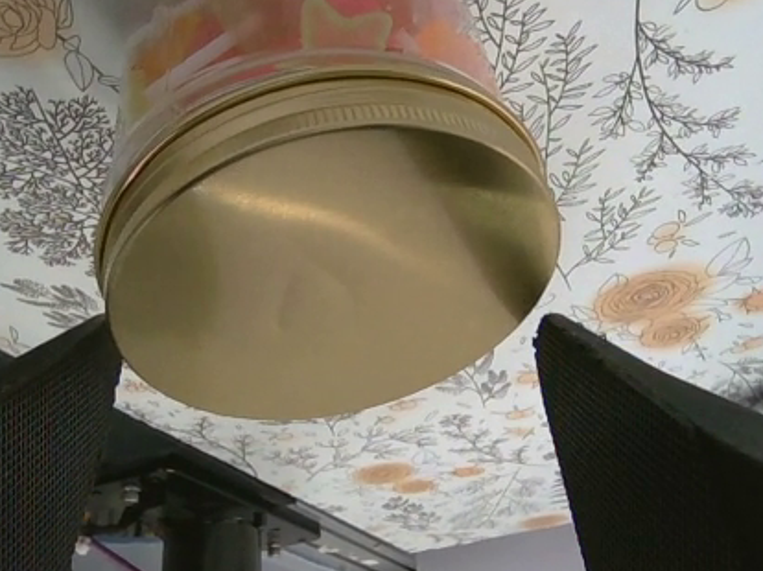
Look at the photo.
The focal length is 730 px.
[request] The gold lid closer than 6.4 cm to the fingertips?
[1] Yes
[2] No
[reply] [1]
